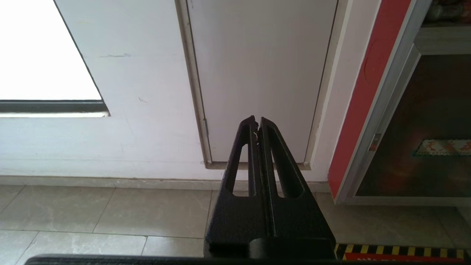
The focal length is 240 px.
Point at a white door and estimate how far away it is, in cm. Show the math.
Location: (261, 73)
Opposite edges: (198, 81), (320, 81)
Size in the image = 320 - 198 = 122 px
Real size ~ 50.5 cm
Depth = focal length * real size / size in the image = 240 * 50.5 / 122 = 99.3 cm
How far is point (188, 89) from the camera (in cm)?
100.9
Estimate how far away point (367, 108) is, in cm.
84.1
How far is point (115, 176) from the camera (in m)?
1.44
